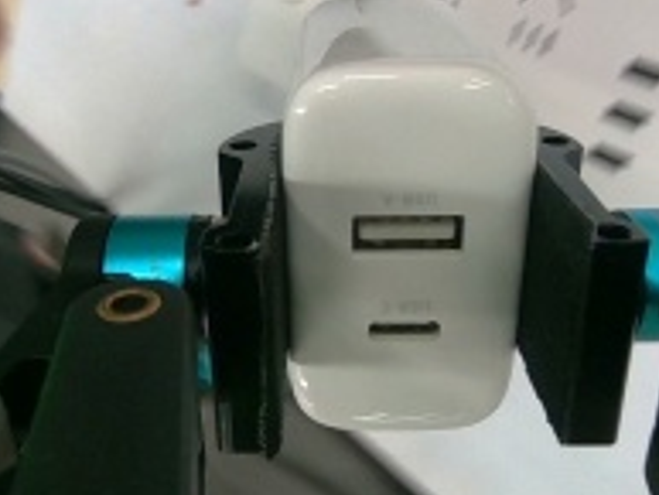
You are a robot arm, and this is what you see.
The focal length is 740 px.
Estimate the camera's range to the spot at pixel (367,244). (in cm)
9.8 centimeters.
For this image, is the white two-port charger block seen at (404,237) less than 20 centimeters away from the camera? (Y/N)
Y.
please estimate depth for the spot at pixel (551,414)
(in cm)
9.5 centimeters.
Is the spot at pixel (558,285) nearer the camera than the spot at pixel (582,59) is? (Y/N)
Y.
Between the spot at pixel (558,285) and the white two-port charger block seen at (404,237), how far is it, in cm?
2.0 centimeters.
